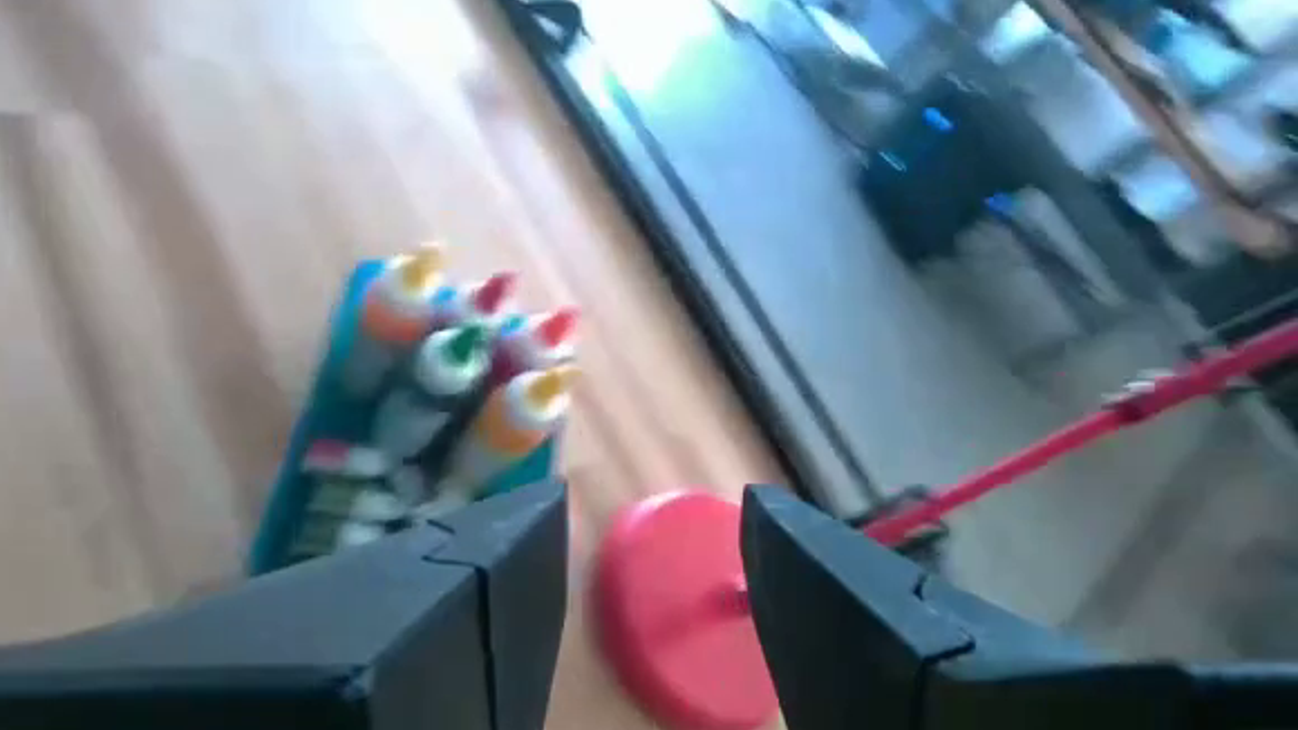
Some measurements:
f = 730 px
How wide do my fingers need to spread to hold the bottle at (394, 314)? Reply in plain English.
Best guess: 3.1 centimeters.
distance camera the bottle at (394, 314)
Reply in plain English.
The bottle at (394, 314) sits about 34.2 centimeters away.
Figure out the length of the bottle at (394, 314). Reply in plain English.
I make the bottle at (394, 314) about 7.5 centimeters.
